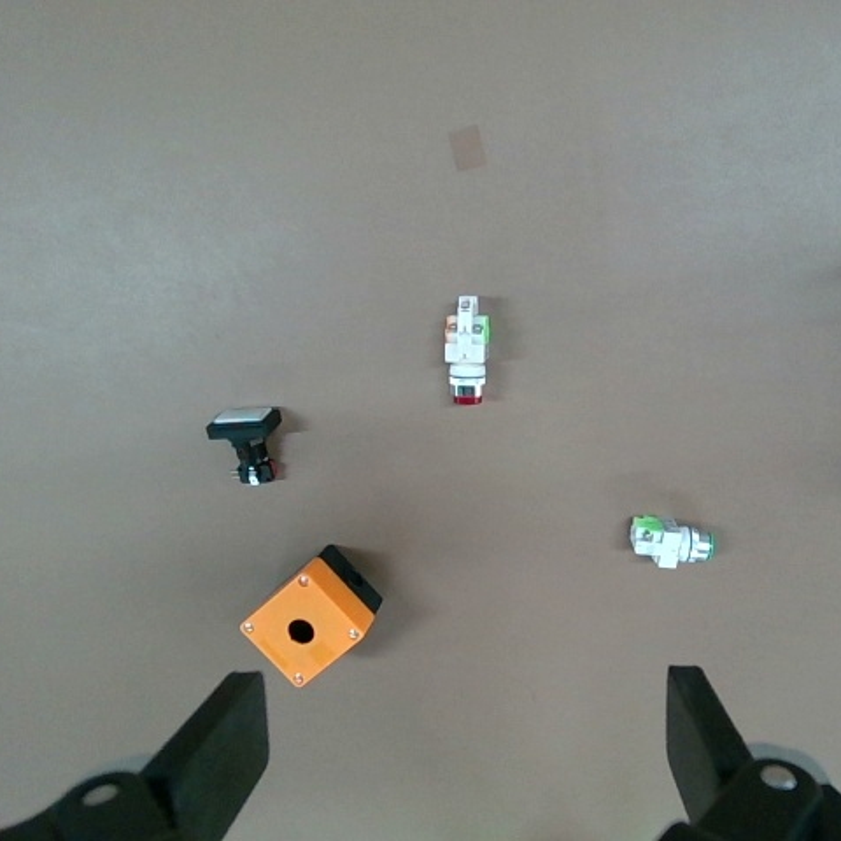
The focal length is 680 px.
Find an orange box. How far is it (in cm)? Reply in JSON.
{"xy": [323, 612], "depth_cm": 53.7}
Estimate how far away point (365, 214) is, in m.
0.530
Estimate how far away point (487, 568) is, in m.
0.586
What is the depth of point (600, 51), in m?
0.494
